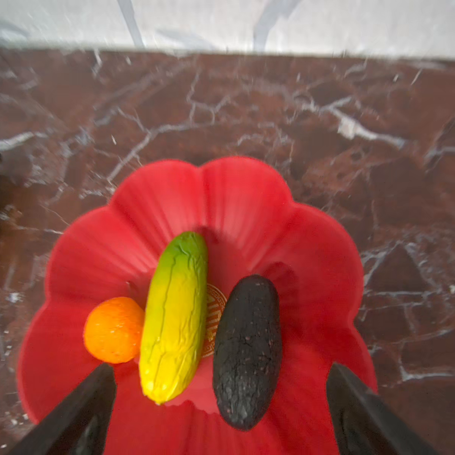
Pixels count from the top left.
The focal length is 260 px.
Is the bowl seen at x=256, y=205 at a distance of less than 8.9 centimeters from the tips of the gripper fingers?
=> Nope.
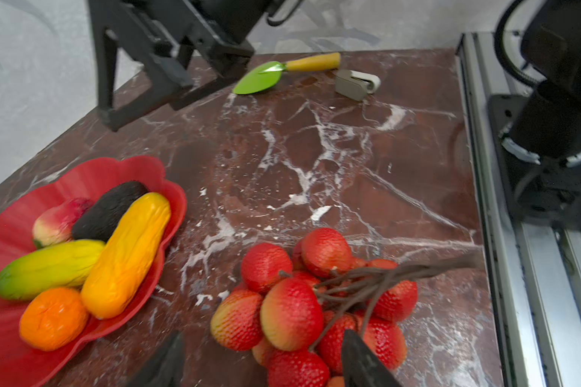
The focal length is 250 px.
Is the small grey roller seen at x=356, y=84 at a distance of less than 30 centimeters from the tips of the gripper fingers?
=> Nope.
